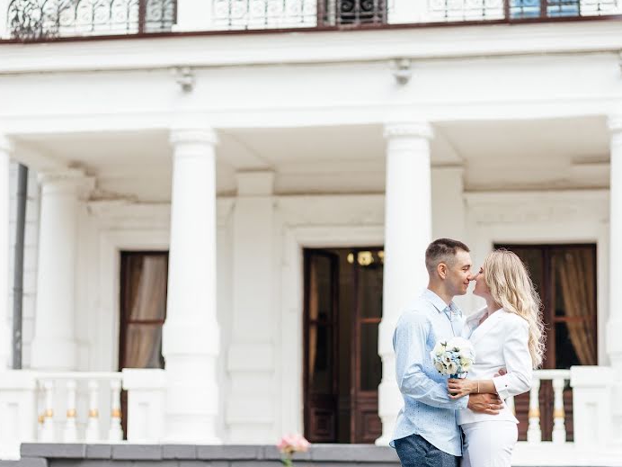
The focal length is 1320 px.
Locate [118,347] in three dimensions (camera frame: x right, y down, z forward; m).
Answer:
(-2.33, 1.38, 15.97)

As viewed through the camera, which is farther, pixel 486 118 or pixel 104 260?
pixel 104 260

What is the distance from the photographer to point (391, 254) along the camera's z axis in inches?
486

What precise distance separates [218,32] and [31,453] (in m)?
4.32

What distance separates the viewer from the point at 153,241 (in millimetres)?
15955

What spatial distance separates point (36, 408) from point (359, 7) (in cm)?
552

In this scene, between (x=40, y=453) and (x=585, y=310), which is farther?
(x=585, y=310)

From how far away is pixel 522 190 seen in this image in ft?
49.2

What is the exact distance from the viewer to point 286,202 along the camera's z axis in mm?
15502

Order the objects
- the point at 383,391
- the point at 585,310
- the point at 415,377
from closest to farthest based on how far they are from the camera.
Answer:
the point at 415,377, the point at 383,391, the point at 585,310

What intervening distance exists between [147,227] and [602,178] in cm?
537

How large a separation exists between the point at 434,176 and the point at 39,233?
4654 millimetres

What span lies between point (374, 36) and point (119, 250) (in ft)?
17.0

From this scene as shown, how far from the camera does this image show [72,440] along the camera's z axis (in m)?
13.0

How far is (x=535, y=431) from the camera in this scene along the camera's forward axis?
12161 millimetres

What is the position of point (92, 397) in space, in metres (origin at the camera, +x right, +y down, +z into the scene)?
(-2.17, 1.63, 13.14)

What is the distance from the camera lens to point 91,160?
15.2 metres

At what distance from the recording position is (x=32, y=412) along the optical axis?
13.0 meters

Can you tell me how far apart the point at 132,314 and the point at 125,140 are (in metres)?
3.19

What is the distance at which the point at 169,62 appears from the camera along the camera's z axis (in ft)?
42.1

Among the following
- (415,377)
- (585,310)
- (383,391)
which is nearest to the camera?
(415,377)

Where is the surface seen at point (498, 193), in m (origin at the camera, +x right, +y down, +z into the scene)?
(2.12, -0.46, 14.99)
